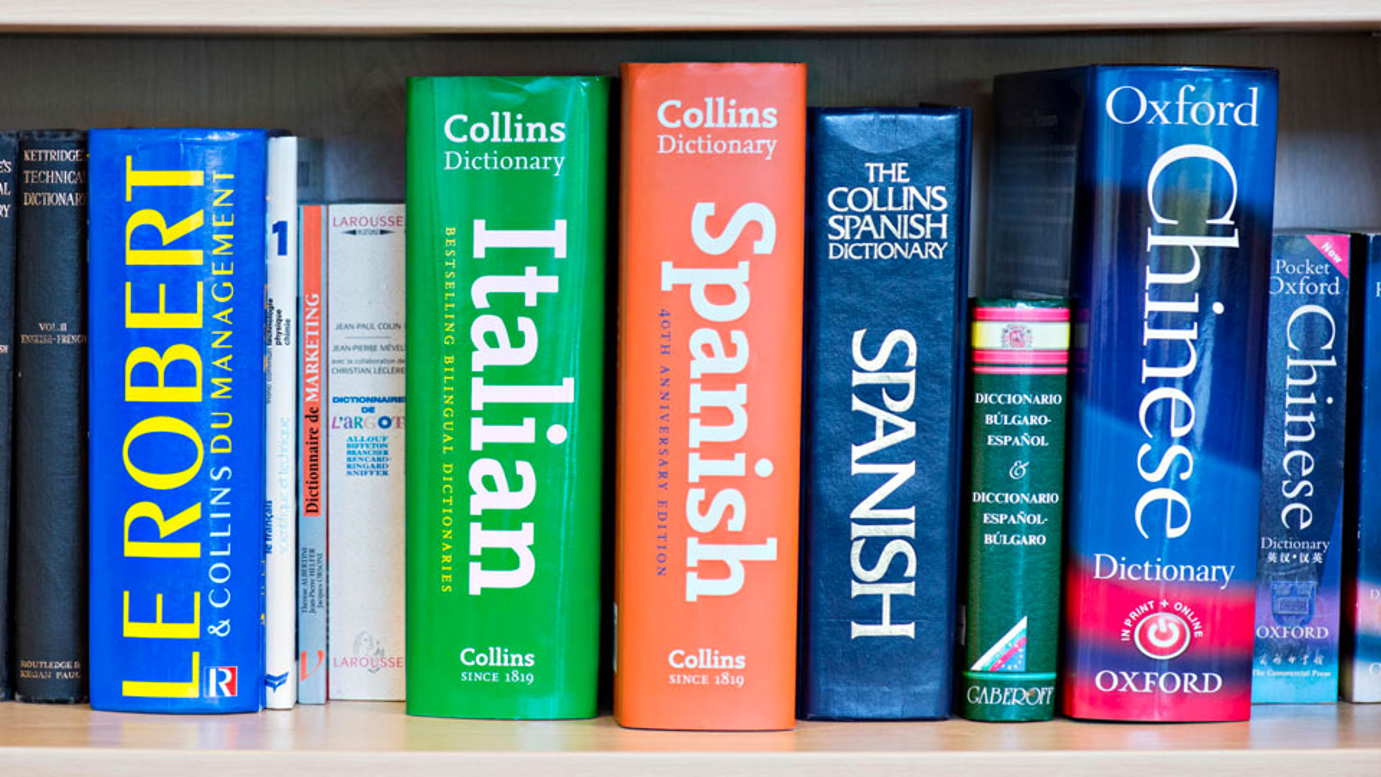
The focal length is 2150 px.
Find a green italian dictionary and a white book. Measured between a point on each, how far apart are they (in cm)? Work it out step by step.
Green italian dictionary: pixel (505, 393), depth ≈ 86.8 cm
White book: pixel (281, 426), depth ≈ 88.9 cm
Gap in the image plane ≈ 9.6 cm
Depth gap = 88.9 − 86.8 = 2.1 cm
Total distance = √(gap in the image plane² + depth gap²) = √(9.6² + 2.1²) = 9.8 cm
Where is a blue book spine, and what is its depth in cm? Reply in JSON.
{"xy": [1151, 366], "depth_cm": 87.0}
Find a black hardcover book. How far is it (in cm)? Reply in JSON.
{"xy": [51, 420], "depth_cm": 89.0}
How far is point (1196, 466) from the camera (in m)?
0.873
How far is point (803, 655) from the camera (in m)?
0.885
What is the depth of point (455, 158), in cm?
86.5
